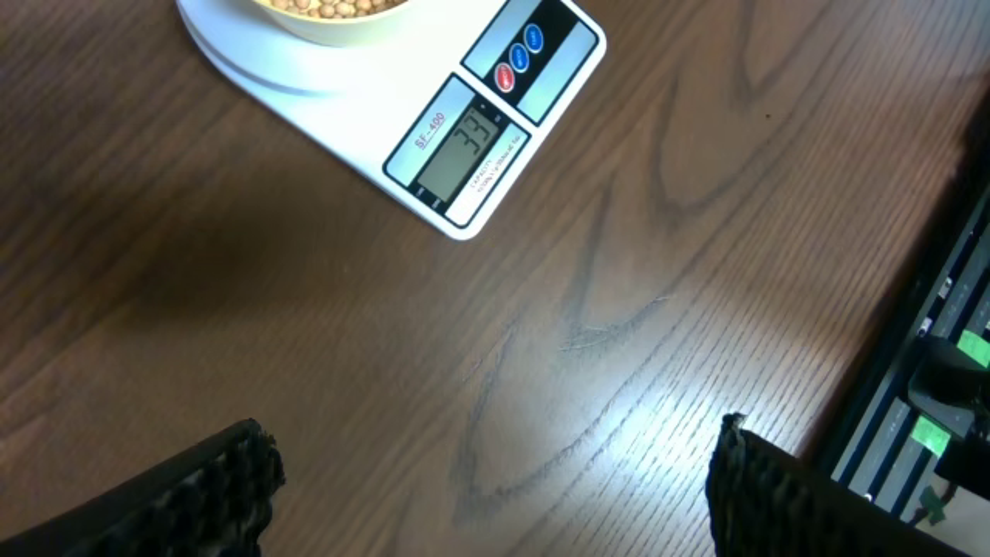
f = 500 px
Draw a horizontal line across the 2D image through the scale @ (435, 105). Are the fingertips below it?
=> yes
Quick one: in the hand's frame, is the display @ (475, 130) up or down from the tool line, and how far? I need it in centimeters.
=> up 2.4 cm
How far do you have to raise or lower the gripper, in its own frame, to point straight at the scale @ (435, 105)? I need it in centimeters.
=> up 3.7 cm
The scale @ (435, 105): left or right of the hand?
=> left
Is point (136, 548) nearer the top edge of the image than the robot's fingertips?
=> no
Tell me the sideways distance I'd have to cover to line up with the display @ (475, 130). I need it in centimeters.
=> left 1.3 cm
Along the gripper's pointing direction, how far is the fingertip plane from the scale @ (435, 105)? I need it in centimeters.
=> 21.4 cm
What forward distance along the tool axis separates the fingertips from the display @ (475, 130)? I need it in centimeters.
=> 21.4 cm
